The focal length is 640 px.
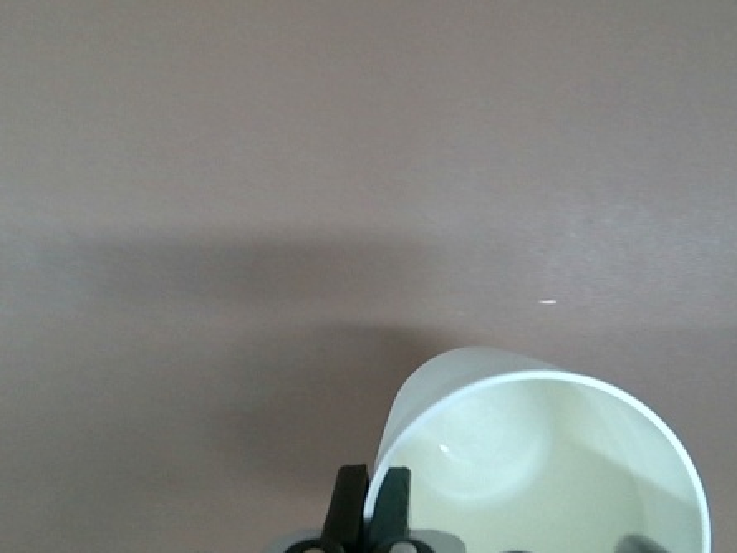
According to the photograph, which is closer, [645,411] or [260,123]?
[645,411]

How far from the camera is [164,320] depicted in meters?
0.302

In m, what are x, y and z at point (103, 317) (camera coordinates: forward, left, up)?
(0.306, 0.122, -0.019)

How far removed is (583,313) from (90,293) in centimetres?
22.6

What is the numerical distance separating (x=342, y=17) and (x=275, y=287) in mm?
126

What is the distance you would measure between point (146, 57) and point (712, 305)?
280 mm

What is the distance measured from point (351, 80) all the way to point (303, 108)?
0.99 inches

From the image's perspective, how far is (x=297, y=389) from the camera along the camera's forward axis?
0.969 feet

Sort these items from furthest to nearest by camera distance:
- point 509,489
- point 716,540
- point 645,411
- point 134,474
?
point 134,474 → point 716,540 → point 509,489 → point 645,411

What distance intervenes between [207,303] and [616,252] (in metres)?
0.186

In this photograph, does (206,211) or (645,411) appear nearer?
(645,411)

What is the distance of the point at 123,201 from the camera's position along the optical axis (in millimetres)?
304

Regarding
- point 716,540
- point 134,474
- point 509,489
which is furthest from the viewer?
point 134,474

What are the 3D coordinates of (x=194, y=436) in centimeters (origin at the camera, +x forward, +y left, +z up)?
(30.2, 7.9, -7.3)

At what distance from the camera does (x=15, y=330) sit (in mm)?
311

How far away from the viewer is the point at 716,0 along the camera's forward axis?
26.9 cm

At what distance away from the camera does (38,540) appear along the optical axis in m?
0.312

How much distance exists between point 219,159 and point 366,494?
196 millimetres

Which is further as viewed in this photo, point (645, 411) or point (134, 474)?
point (134, 474)

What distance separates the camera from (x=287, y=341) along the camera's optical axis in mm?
295

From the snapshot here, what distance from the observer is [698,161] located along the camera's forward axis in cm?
27.2

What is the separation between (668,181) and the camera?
273 millimetres

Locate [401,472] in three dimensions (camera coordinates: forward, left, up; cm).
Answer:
(15.6, -0.8, -4.8)
